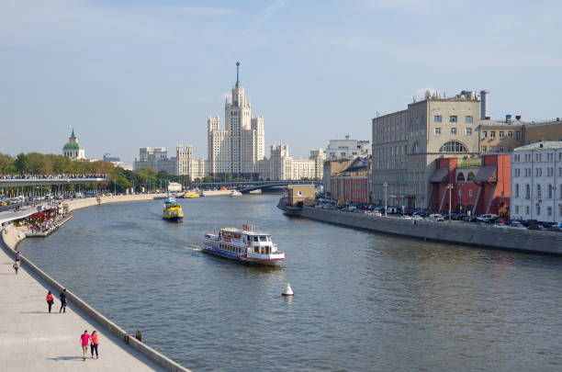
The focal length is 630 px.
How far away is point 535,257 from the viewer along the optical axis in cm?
6456

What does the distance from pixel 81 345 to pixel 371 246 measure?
54.3 m

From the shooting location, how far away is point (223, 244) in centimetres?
7012

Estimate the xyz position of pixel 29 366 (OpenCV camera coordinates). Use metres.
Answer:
(-10.71, 7.71, 26.66)

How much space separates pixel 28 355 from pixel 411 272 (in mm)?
38297

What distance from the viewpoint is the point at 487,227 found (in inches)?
2970

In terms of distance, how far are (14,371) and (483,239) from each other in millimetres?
60308

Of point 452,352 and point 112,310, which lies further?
point 112,310

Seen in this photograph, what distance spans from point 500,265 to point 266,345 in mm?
33510

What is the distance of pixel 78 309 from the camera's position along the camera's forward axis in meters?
37.8

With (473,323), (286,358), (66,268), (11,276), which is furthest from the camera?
(66,268)

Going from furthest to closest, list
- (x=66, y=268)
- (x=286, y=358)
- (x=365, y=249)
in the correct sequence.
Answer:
1. (x=365, y=249)
2. (x=66, y=268)
3. (x=286, y=358)

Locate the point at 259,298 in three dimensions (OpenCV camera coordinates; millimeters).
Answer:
(-1653, 8651, 47875)

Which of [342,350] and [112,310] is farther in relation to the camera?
[112,310]

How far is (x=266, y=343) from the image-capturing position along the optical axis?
35.5 m

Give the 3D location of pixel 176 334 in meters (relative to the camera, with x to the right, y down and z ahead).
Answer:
(-6.15, 8.78, 36.88)

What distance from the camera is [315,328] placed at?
38.7 meters

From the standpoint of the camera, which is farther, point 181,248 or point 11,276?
point 181,248

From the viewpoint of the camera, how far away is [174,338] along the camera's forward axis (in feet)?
119

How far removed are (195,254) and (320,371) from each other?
4430 cm

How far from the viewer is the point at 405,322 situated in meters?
40.1

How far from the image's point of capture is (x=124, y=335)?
30609 millimetres

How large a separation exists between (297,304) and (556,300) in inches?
733
